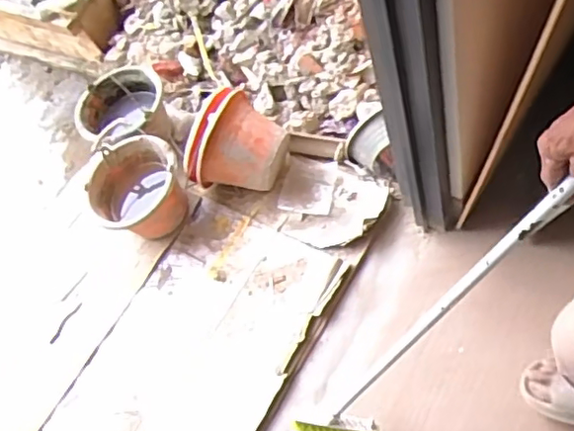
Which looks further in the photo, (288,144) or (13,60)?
(13,60)

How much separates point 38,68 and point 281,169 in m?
1.229

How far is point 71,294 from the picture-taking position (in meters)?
1.510

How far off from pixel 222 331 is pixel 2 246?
0.948 meters

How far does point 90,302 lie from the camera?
1483mm

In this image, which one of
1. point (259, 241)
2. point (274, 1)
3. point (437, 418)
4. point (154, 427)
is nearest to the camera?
point (437, 418)

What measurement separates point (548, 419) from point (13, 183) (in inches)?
67.18

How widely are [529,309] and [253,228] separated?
650mm

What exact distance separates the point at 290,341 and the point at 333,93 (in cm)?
64.3

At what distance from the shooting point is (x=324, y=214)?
1.433 meters

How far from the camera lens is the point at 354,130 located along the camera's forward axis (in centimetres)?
143.0

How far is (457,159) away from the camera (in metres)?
1.166

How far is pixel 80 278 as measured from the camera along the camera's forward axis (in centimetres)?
154.4

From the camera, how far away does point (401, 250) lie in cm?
133.8

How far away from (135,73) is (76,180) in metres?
0.355

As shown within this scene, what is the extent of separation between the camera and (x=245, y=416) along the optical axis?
1.245m

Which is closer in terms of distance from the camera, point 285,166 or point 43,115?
point 285,166

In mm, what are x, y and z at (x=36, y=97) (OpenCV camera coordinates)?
(-908, -427, 2160)

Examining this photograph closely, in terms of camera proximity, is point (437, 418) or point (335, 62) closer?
point (437, 418)

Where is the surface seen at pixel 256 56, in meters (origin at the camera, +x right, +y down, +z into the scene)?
(-0.086, -0.447, 1.683)

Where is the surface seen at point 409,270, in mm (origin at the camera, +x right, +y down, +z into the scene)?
(266, 119, 1296)

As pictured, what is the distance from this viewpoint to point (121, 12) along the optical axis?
6.484ft

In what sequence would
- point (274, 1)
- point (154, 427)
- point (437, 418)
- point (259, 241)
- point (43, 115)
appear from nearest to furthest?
point (437, 418), point (154, 427), point (259, 241), point (274, 1), point (43, 115)
